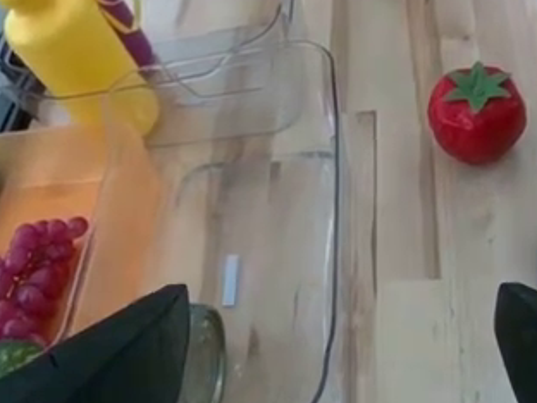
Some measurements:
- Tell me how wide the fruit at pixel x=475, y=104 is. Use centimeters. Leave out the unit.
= 6.1
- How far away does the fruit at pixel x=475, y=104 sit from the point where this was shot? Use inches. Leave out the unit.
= 14.5
